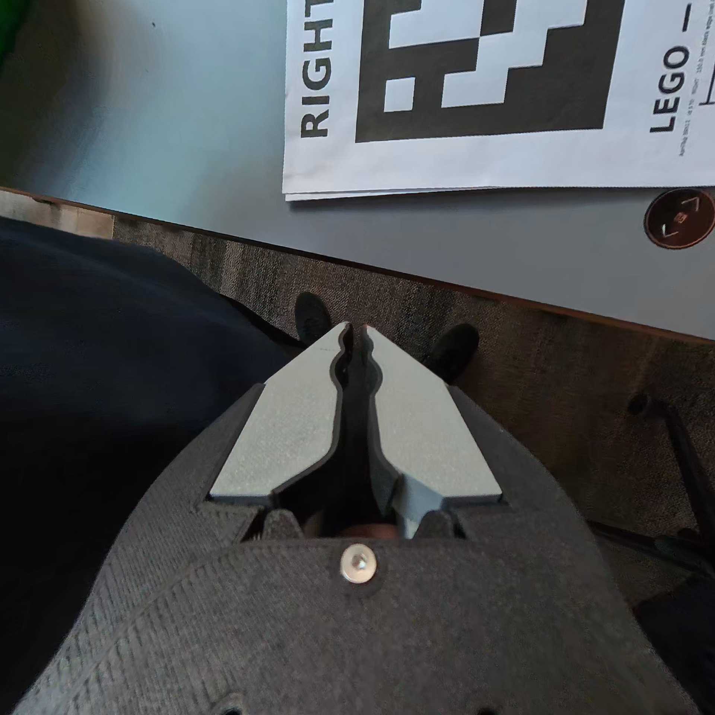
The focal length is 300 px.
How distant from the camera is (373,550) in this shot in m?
0.052

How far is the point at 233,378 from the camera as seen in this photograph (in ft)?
0.597

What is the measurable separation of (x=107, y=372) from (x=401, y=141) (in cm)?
22.2

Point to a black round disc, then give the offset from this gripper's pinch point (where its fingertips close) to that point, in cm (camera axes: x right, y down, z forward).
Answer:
[679,216], offset (18.9, -6.8, 2.3)

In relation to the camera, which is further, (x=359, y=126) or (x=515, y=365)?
(x=515, y=365)

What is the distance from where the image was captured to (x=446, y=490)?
0.214ft

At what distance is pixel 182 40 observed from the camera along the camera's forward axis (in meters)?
0.230

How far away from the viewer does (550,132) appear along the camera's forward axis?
7.25 inches

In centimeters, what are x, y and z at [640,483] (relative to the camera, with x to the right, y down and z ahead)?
(76.0, 33.8, 80.6)

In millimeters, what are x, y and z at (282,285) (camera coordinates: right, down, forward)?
(-243, -234, 973)

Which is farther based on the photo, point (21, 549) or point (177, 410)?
point (177, 410)

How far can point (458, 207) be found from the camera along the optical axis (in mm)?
202

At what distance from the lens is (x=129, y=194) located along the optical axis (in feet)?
0.844

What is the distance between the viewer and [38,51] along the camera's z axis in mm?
261

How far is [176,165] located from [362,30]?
0.556 feet

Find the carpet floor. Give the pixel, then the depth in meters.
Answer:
[542, 367], 0.831 meters

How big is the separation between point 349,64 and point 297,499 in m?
0.271

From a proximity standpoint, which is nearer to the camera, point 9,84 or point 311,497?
point 311,497

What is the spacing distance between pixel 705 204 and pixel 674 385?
2.824 ft
